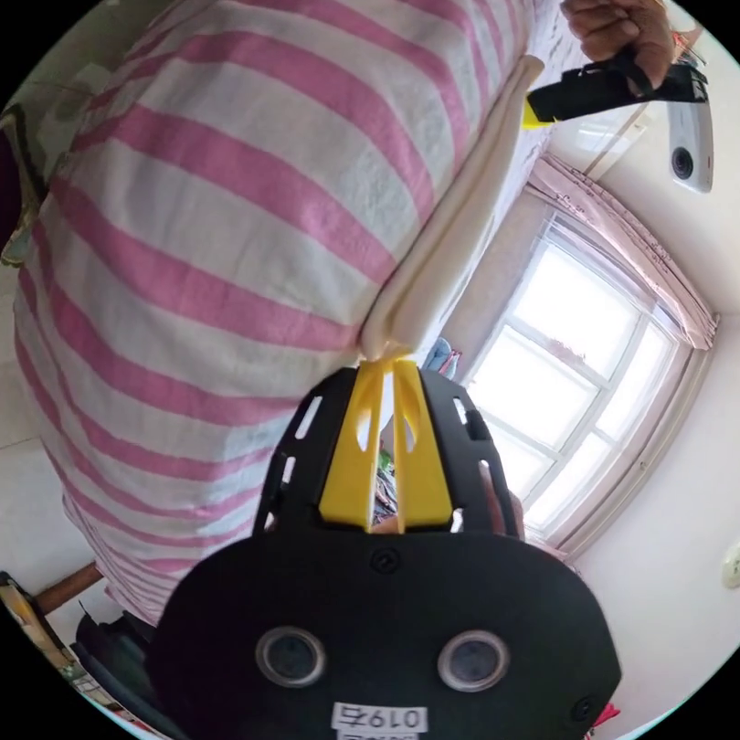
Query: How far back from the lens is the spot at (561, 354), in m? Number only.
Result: 2.20
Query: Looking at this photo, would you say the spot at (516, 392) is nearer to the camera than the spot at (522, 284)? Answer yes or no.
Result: no
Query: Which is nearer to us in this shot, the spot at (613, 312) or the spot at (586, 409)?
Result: spot at (613, 312)
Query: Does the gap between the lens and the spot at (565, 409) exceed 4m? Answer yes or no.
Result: no
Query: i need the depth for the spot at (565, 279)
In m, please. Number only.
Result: 2.04
